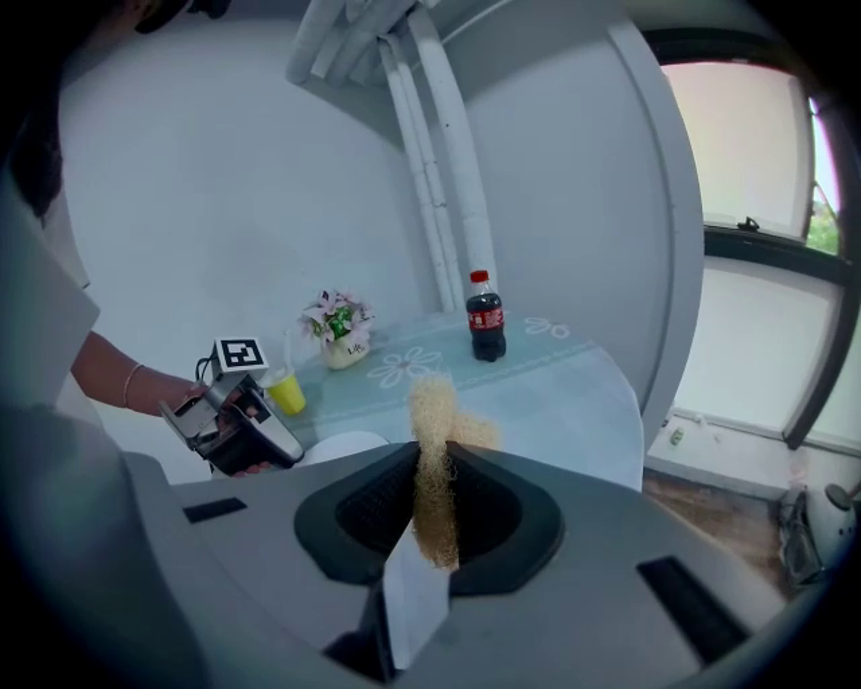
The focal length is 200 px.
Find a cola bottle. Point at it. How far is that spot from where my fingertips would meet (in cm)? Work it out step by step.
Where the fingertips would meet: pixel (420, 439), depth ≈ 10.7 cm
Cola bottle: pixel (486, 304), depth ≈ 32.1 cm
Forward = object depth − fingertip depth = 32.1 − 10.7 = 21.4 cm
Right of the fingertips ≈ 9.4 cm
Down from the fingertips ≈ -11.7 cm
Distance = √(forward² + right² + down²) = √(21.4² + 9.4² + (-11.7)²) = 26.1 cm
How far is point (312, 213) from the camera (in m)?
0.667
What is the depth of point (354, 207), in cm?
77.1
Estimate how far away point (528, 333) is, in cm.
43.2
